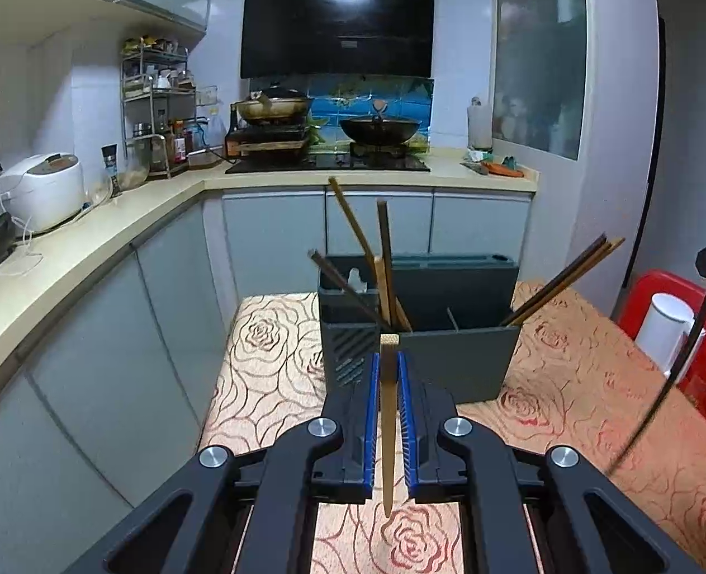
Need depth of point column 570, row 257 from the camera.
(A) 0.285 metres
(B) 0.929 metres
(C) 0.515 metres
(B) 0.929 metres
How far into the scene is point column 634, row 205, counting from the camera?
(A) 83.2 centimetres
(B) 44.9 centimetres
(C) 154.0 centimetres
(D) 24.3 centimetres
(A) 83.2 centimetres
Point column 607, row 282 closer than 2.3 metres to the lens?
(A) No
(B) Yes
(B) Yes
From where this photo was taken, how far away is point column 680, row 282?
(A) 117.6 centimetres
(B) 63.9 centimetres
(B) 63.9 centimetres
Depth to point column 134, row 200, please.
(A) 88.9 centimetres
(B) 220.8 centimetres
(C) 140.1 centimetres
(A) 88.9 centimetres
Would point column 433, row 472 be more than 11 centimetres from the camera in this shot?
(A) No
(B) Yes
(A) No
